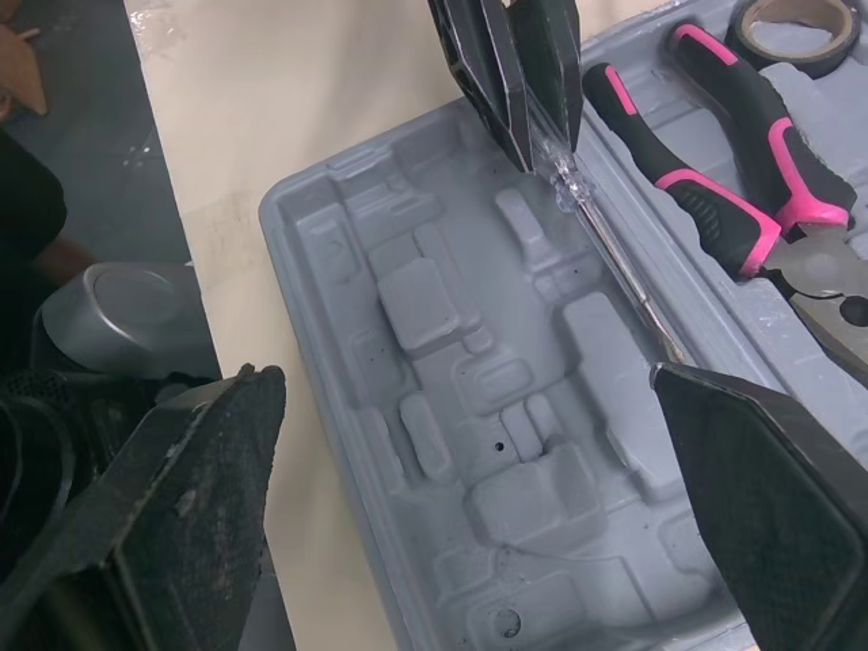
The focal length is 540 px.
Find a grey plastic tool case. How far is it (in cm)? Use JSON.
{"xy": [478, 351], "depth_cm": 18.0}
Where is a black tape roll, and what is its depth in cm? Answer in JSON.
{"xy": [757, 54], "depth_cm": 19.3}
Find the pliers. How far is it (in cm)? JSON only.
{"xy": [796, 247], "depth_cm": 16.2}
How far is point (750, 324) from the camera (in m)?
0.154
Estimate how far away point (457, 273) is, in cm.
19.1
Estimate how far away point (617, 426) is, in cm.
15.4
